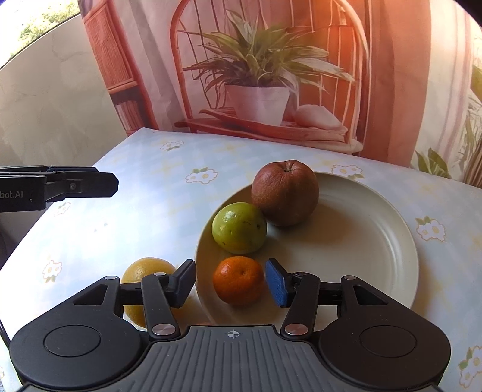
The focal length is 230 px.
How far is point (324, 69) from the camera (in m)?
0.301
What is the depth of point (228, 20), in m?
0.303
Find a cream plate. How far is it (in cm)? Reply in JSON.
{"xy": [355, 233], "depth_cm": 19.5}
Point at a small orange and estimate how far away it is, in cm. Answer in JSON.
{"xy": [238, 278], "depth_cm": 16.1}
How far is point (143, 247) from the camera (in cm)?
24.2
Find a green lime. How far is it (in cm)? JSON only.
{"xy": [240, 228], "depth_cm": 18.5}
